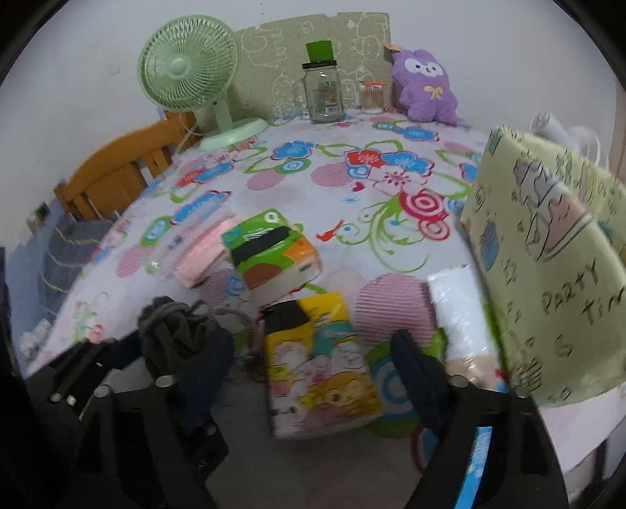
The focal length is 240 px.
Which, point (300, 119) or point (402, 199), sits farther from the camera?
point (300, 119)

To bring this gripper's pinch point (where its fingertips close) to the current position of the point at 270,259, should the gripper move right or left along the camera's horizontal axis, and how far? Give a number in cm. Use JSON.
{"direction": "left", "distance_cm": 2.9}

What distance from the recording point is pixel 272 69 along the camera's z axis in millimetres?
457

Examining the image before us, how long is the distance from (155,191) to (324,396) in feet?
1.51

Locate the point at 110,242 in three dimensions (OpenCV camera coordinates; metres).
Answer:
(-0.320, -0.042, 0.286)

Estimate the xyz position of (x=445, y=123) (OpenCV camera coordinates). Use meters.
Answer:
(0.292, -0.316, 0.395)

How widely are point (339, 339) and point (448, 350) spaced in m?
0.07

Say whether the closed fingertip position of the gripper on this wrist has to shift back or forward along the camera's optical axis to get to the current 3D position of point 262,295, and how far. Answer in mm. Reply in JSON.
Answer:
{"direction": "forward", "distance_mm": 27}

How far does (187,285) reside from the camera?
18.7 centimetres

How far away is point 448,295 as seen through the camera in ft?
0.42

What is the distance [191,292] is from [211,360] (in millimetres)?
116

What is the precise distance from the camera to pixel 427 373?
76 mm

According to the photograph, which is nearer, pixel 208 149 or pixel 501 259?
pixel 501 259

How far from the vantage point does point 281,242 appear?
176mm

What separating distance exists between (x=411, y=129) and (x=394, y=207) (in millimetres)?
283

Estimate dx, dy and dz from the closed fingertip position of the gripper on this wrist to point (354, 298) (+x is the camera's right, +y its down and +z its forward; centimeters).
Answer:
(2.8, -1.6, 3.0)

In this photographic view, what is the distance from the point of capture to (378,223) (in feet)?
0.67

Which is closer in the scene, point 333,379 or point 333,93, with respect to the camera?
point 333,379

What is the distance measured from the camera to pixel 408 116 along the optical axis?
16.28 inches

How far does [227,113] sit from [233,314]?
0.51 meters

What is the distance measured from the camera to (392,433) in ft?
0.33

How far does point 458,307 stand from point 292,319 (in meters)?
0.10

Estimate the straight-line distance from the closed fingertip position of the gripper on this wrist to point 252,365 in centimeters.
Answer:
4.5

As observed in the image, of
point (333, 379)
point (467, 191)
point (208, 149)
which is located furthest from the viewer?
point (208, 149)

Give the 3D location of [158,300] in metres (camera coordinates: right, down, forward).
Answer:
(-0.101, 0.021, 0.136)

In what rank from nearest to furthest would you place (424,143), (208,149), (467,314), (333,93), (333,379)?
(333,379), (467,314), (424,143), (333,93), (208,149)

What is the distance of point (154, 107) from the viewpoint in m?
0.50
